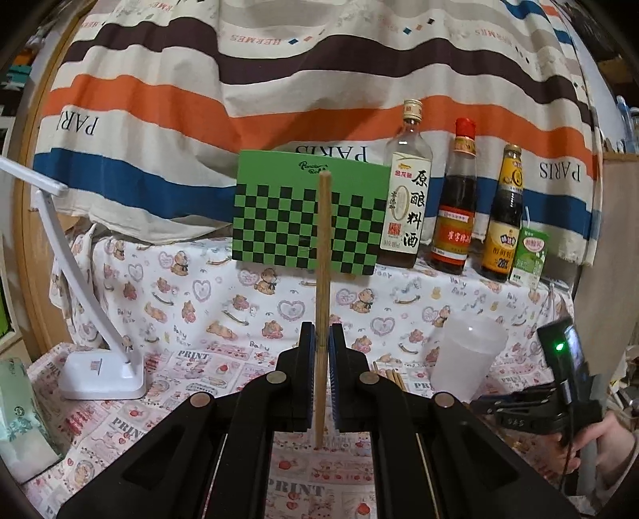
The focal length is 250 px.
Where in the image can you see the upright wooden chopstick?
[322, 280]

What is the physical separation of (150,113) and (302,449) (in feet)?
1.562

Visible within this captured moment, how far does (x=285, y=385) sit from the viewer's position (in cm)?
7.1

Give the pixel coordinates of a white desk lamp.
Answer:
[102, 371]

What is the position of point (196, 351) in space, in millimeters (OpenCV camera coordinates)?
(-182, 126, 318)

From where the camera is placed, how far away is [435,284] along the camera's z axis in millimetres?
320

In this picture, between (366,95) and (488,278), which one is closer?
(366,95)

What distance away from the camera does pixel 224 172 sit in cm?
33.1

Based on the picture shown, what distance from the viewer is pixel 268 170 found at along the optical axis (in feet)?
0.829

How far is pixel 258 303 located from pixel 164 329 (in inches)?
7.12

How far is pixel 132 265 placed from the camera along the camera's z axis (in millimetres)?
309

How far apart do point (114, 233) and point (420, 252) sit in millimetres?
528

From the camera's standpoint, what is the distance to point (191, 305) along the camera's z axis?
31.9cm

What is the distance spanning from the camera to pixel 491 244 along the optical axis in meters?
0.342

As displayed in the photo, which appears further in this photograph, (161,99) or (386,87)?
(386,87)

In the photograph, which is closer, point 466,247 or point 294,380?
point 294,380

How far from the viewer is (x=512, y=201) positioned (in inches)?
11.87

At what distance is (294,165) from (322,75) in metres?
0.158

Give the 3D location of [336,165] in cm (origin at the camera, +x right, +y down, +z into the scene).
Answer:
(2.0, -11.1, 25.2)
